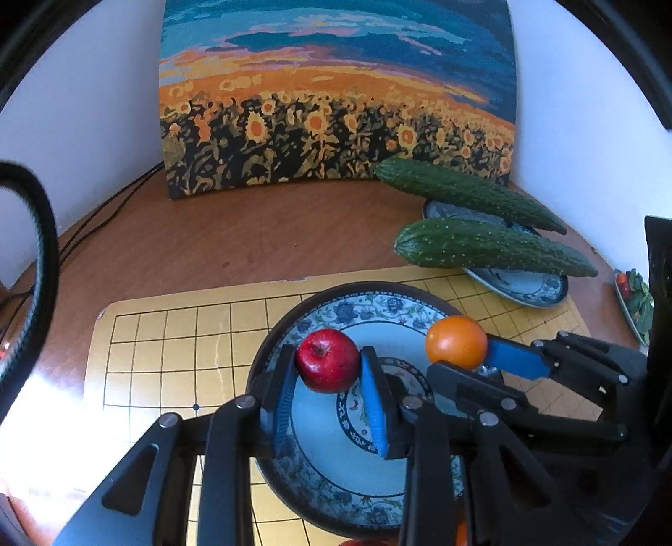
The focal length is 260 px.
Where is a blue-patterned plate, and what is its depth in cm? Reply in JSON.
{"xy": [349, 483], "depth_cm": 9.8}
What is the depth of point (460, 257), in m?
0.148
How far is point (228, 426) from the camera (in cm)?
6.5
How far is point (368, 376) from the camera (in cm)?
9.7
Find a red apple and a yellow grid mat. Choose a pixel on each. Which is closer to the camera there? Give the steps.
Red apple: pixel (328, 360), depth ≈ 10.6 cm
Yellow grid mat: pixel (168, 357), depth ≈ 13.3 cm
Comparison: 10.6 < 13.3
Closer: red apple
